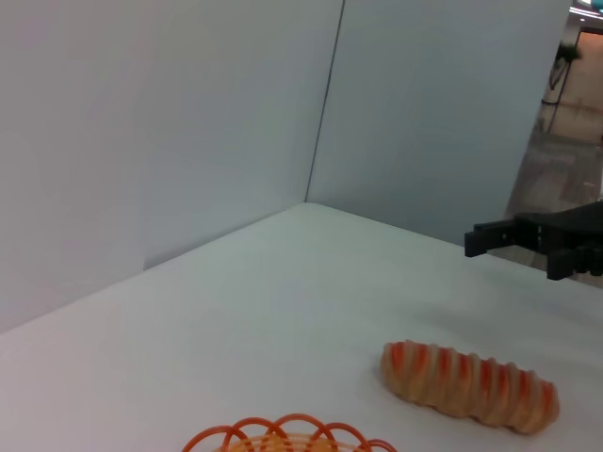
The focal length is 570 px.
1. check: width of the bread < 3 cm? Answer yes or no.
No.
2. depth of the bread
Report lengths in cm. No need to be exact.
44 cm.
